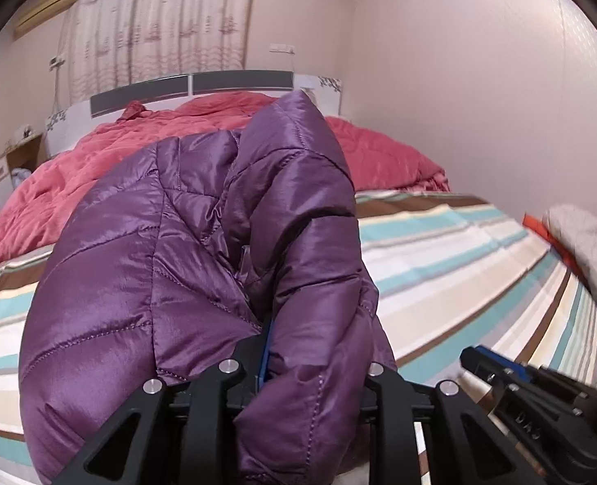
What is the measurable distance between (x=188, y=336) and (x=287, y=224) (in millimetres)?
76

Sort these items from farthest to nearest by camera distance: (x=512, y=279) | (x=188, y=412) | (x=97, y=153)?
(x=97, y=153) → (x=512, y=279) → (x=188, y=412)

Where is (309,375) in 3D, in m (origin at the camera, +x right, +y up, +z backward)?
(0.003, -0.041, -0.070)

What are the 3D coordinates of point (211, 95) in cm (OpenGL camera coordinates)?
(-68.3, 118.1, -167.3)

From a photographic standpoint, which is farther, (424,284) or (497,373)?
(424,284)

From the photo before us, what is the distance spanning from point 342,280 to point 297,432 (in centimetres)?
5.8

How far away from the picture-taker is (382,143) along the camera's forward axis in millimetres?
895

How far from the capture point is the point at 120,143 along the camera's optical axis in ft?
2.349

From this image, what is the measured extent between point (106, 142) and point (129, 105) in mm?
818

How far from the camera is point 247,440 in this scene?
58mm

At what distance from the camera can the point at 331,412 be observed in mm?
63

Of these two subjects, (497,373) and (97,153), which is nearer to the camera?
(497,373)

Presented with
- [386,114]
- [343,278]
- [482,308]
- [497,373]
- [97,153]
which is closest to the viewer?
[343,278]

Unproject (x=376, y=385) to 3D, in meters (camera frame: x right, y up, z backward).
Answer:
(0.026, -0.046, -0.070)

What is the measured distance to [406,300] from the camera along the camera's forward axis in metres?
0.256

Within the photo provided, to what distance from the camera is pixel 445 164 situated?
1.398 metres

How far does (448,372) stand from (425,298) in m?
0.096

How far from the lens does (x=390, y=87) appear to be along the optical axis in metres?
1.646

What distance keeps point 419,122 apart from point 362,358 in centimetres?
188.3

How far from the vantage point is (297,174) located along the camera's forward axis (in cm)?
10.9

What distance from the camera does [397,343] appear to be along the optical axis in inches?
8.23

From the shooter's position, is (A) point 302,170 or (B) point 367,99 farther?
(B) point 367,99

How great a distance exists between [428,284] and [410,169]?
1.931 ft
